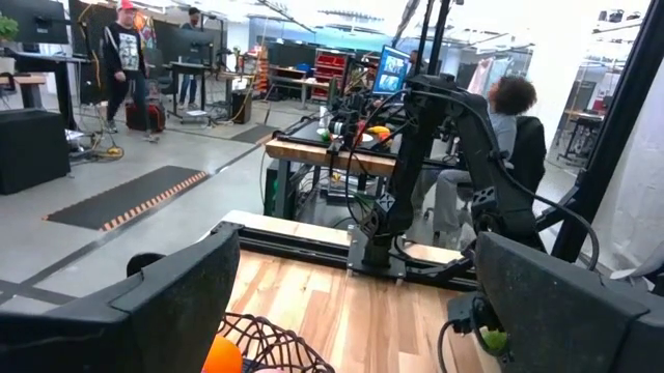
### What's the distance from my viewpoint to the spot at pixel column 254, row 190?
around 134.1 in

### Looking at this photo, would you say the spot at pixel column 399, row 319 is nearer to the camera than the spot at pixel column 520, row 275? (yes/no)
no

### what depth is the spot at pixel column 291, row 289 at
around 25.4 in

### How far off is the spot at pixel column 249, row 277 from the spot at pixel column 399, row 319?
around 11.7 in

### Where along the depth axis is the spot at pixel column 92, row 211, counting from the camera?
around 101.6 in

